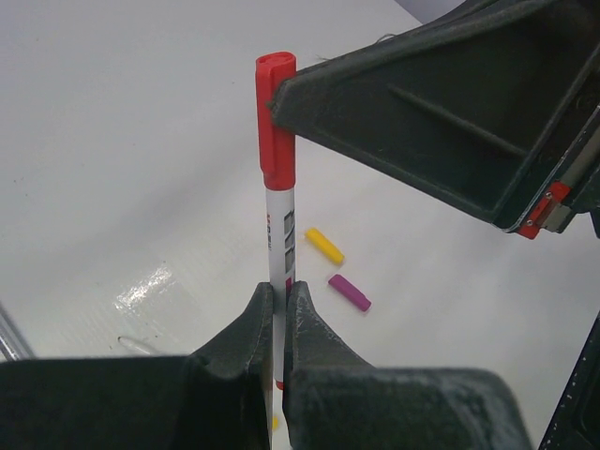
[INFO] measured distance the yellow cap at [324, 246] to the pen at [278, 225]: 207 millimetres.
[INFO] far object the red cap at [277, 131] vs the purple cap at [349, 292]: The purple cap.
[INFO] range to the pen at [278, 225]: 128 millimetres.
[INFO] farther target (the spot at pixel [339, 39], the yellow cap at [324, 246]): The spot at pixel [339, 39].
